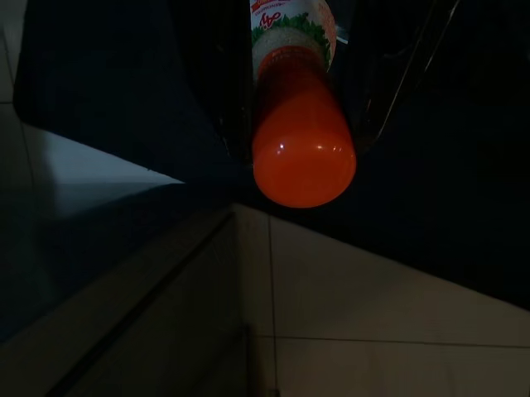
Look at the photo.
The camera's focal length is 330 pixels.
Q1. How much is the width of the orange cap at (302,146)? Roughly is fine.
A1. 22 millimetres

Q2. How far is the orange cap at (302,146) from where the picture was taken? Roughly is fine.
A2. 72 millimetres

